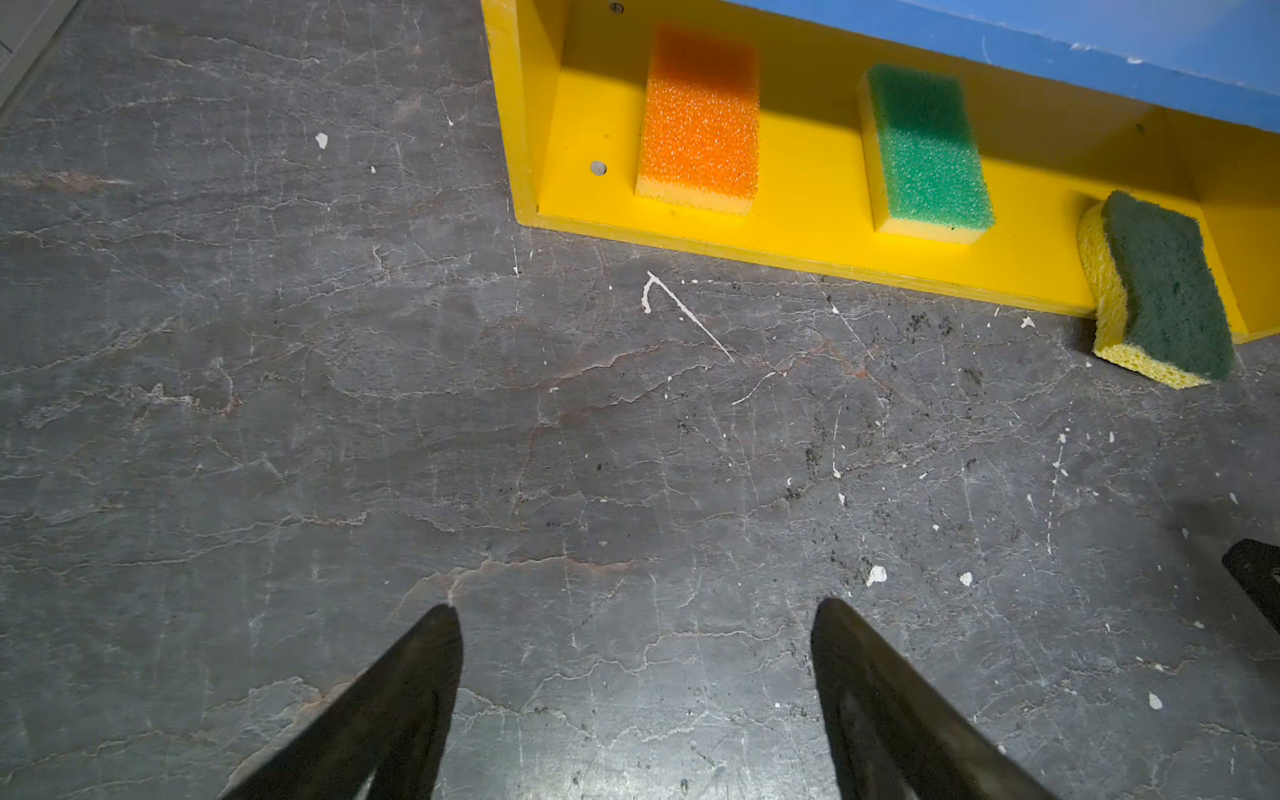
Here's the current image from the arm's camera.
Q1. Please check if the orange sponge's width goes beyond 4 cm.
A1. yes

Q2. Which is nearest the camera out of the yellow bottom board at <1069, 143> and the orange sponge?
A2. the orange sponge

